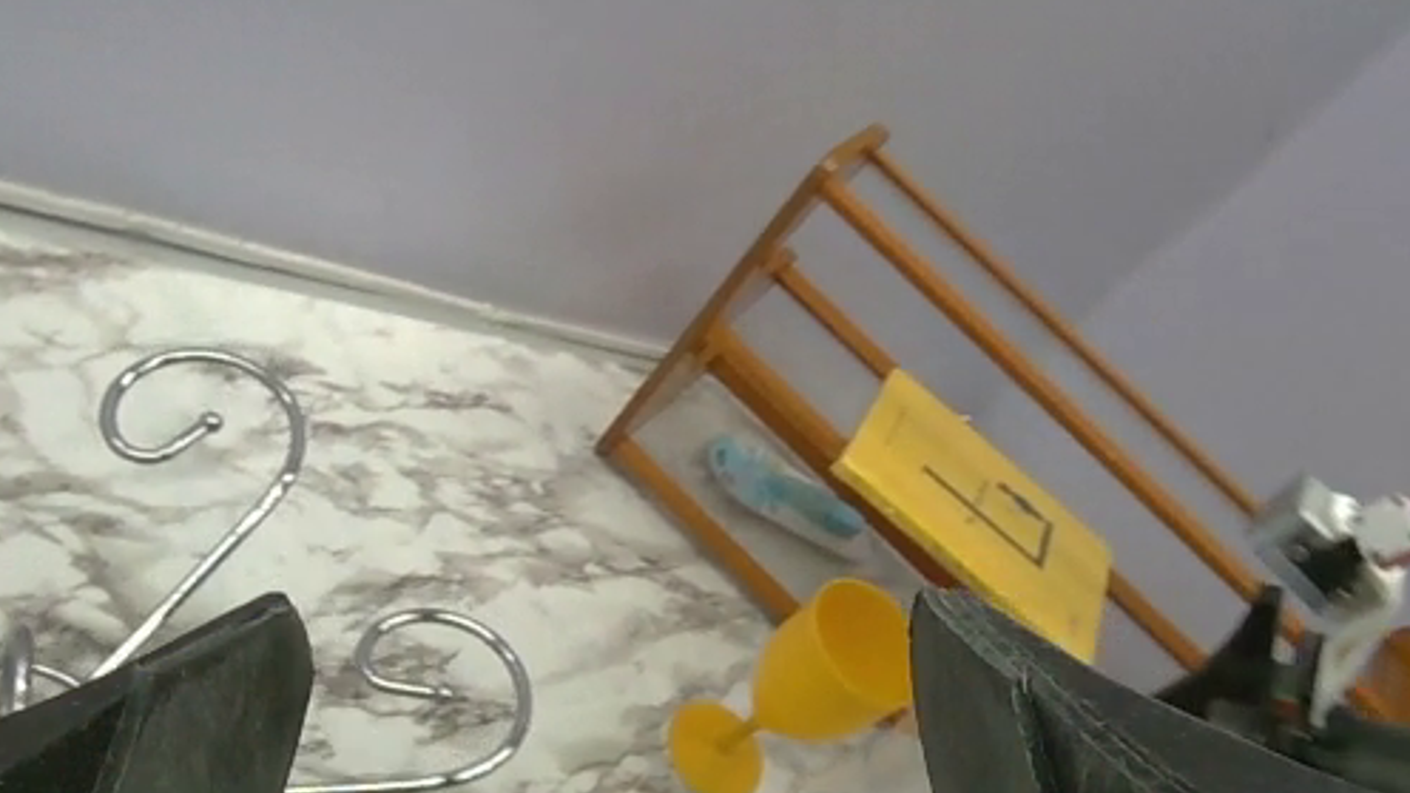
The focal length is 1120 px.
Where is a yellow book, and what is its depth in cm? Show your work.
Position in the image: (919, 461)
Endpoints: (866, 418), (1099, 619)
Span in pixels = √((1099 − 866)² + (619 − 418)²) = 308 px
Actual span ≈ 21.3 cm
Depth = focal length × actual span ÷ span in pixels = 1120 × 21.3 ÷ 308 = 77.5 cm
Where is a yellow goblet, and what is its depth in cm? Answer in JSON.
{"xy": [831, 675], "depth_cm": 62.0}
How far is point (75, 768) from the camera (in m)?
0.091
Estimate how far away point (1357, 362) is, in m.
0.881
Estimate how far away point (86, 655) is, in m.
0.579
